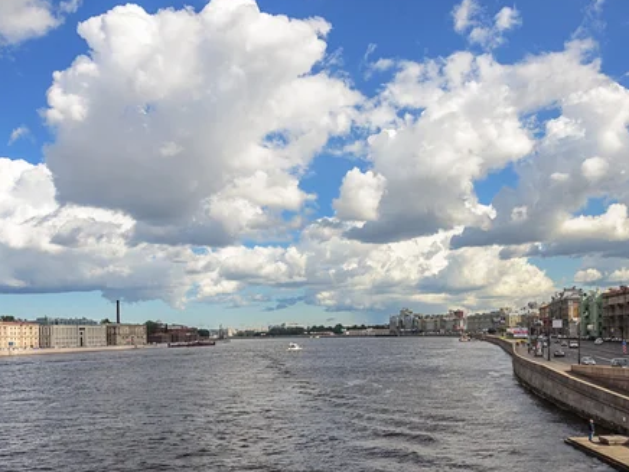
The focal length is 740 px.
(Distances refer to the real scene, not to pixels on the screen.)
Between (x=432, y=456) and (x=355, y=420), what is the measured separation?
1564 cm

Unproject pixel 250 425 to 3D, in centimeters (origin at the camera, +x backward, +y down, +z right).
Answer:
(-5614, 1444, -490)

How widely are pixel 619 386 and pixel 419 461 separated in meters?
21.7

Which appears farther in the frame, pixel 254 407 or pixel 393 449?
pixel 254 407

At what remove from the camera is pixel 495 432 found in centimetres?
4968

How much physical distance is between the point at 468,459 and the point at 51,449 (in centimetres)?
2650

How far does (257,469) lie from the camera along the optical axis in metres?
39.8

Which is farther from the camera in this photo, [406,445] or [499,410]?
[499,410]

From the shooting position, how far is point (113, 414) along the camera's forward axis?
64780 millimetres

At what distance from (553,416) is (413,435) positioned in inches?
560

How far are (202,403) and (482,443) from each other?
34789 millimetres

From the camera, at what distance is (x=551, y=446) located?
43687 millimetres

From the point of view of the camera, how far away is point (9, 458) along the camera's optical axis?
45269 mm

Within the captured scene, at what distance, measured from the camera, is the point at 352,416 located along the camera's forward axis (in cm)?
5948

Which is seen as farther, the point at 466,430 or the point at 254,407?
the point at 254,407

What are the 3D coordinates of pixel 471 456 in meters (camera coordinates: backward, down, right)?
(-41.47, 12.46, 8.82)

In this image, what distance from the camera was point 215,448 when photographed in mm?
46459

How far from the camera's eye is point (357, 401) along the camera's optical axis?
70092 millimetres

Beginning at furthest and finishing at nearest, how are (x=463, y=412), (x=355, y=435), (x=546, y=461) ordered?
1. (x=463, y=412)
2. (x=355, y=435)
3. (x=546, y=461)

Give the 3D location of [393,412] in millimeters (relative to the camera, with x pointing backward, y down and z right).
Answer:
(-61166, 14651, 6533)

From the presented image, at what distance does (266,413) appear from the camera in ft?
207

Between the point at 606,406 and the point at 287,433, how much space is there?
843 inches

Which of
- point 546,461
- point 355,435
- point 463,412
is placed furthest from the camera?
point 463,412
